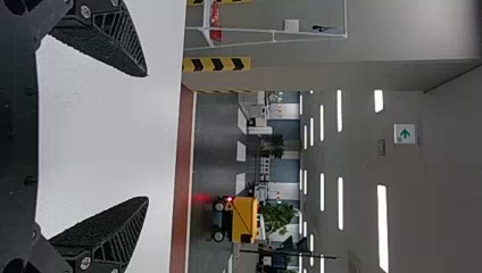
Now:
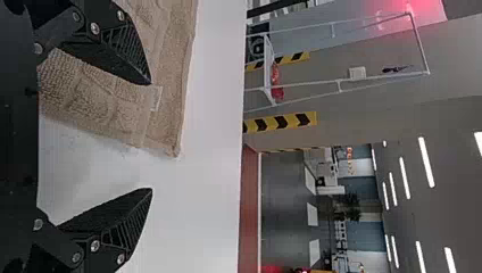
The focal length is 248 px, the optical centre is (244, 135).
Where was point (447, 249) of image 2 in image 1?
[340, 178]
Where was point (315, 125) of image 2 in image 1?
[248, 71]
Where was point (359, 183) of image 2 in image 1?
[286, 125]
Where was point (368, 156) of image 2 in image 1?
[296, 101]
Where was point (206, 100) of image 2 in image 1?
[153, 60]
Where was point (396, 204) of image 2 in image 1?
[312, 144]
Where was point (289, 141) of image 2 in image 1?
[224, 83]
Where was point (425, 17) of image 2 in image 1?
out of view
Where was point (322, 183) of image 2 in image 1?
[253, 124]
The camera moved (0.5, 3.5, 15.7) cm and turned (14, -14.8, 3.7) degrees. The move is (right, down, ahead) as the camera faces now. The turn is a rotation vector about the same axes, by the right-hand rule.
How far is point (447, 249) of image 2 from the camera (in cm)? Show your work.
Same point in image 1: (340, 178)
Lens distortion: small
Without the rotation = (340, 178) rotated by (-14, 14.8, -3.7) degrees = (442, 247)
Parallax in x = 442 - 447 = -5 px, too small to triangulate
Estimated depth: about 479.1 cm
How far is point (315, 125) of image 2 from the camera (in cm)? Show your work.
Same point in image 1: (248, 71)
Lens distortion: small
Without the rotation = (248, 71) rotated by (-14, 14.8, -3.7) degrees = (311, 130)
Parallax in y = 130 - 125 = 5 px, too small to triangulate
Estimated depth: about 216.8 cm
